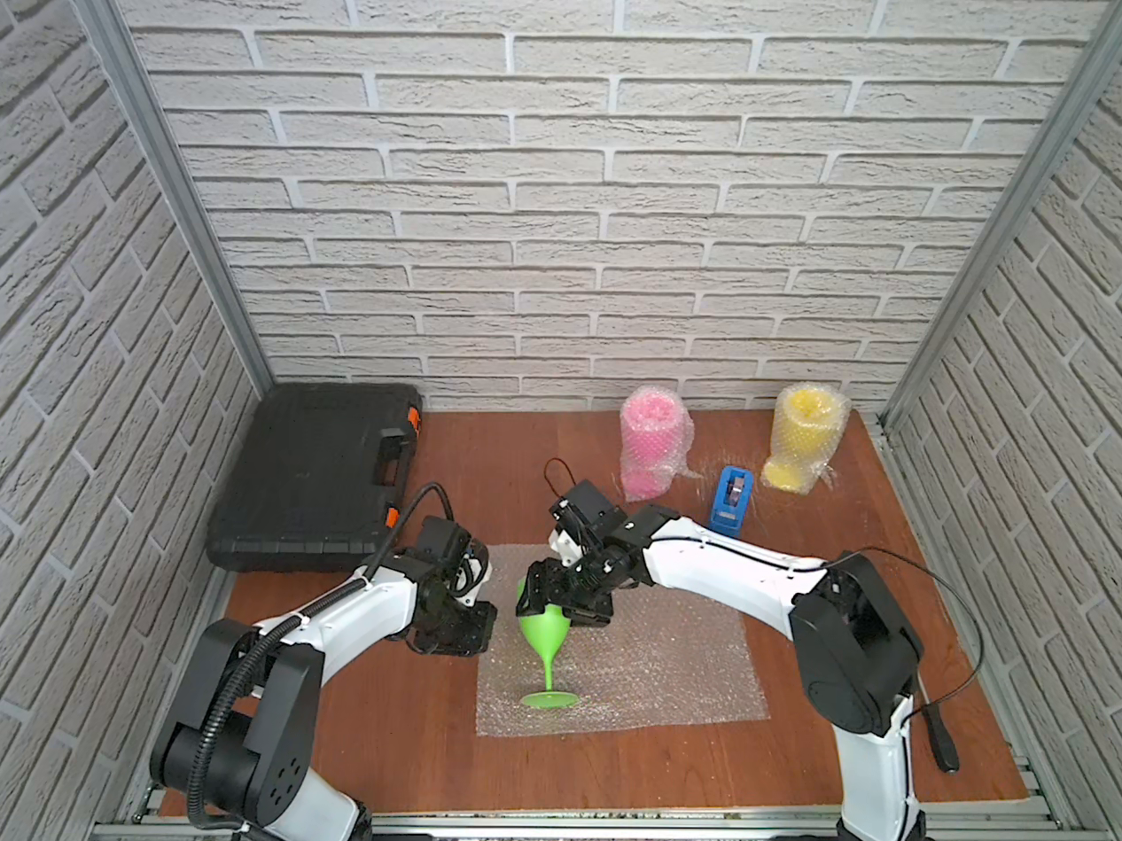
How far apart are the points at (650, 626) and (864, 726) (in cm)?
44.8
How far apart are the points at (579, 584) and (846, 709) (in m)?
0.34
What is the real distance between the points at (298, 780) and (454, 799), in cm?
37.6
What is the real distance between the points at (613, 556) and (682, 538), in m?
0.08
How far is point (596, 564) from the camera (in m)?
0.70
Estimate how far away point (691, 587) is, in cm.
63.4
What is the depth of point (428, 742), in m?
0.85
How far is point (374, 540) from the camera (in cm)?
96.2
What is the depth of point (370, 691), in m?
0.89
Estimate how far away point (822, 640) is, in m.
0.51
